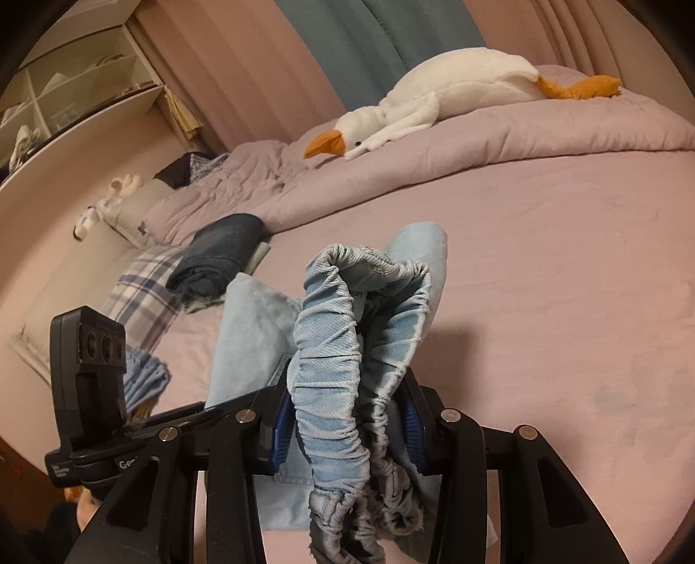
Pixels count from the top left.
**Question:** how much further back is pixel <167, 109> compared to the heaped pink duvet at <543, 130>
Answer in meters. No need to be exact.
**Answer:** 0.73 meters.

**Question:** Depth to the gathered elastic waistband, please. Answer in meters. No need to be exact.
**Answer:** 0.08 meters.

